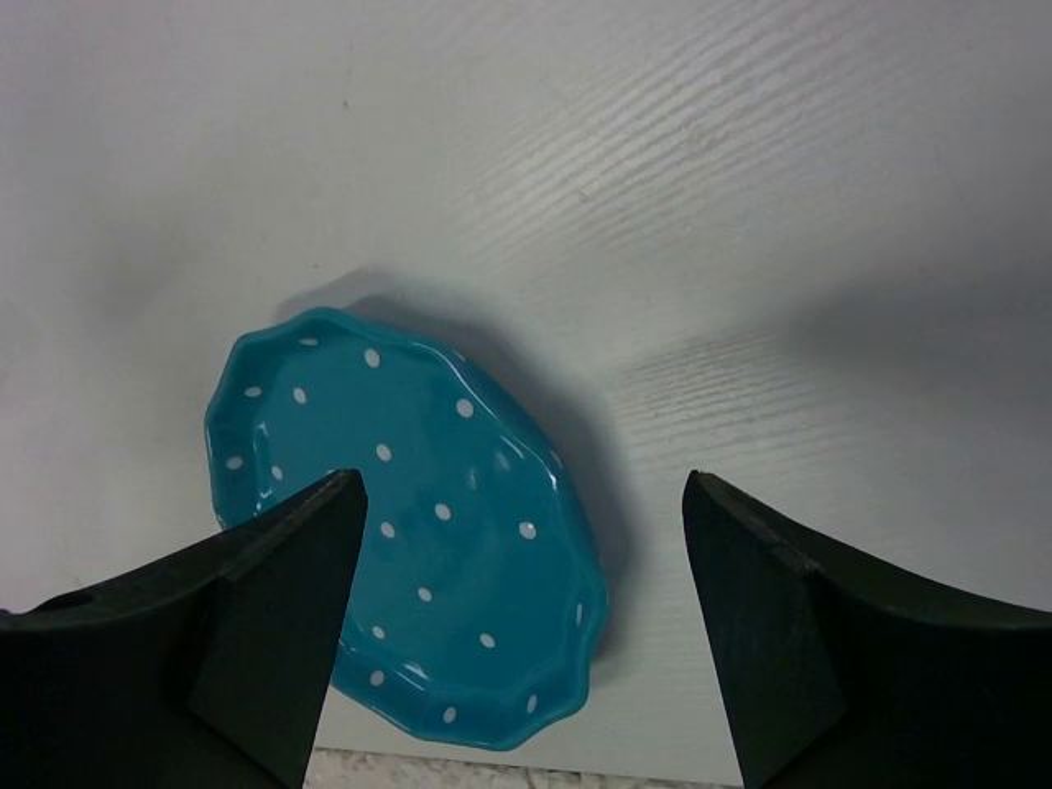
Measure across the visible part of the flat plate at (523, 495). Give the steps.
True span: about 18.2 cm
Edges: (274, 328), (555, 721)
Span in the image = sqrt((555 - 274)^2 + (721 - 328)^2) = 483 px
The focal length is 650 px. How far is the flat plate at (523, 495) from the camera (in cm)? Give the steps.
Distance = focal length * true span / span in the image = 650 * 18.2 / 483 = 24.5 cm
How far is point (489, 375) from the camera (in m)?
0.223
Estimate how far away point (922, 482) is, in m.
0.174
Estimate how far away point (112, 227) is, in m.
0.308
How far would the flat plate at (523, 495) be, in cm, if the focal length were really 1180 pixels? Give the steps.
Distance = focal length * true span / span in the image = 1180 * 18.2 / 483 = 44.5 cm
